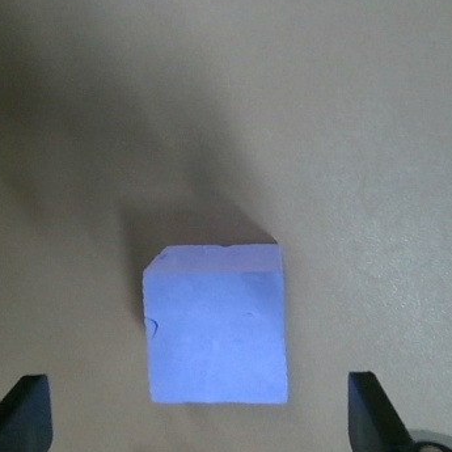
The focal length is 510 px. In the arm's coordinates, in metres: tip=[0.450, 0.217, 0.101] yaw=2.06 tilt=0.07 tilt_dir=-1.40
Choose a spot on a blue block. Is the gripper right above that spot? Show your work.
Blue block: pixel (211, 298)
Where the gripper would land: (215, 323)
Offset right in the image ≈ -0.001 m
Offset up in the image ≈ 0.012 m
Image right, in the arm's axes = (cos(yaw), sin(yaw)) = (cos(2.06), sin(2.06)) = (-0.470, 0.883)
Image up, in the arm's axes = (-sin(yaw), cos(yaw)) = (-0.883, -0.470)
Move = offset right × image right + offset up × image up = -0.001 × (-0.470, 0.883) + 0.012 × (-0.883, -0.470) = (-0.010, -0.007) m
Target = tip + move = (0.450, 0.217) + (-0.010, -0.007) = (0.440, 0.210) m
Distance to move = √((-0.010)² + (-0.007)²) = 0.012 m
Lined up (within 0.02 m)? 0.012 < 0.02, so yes
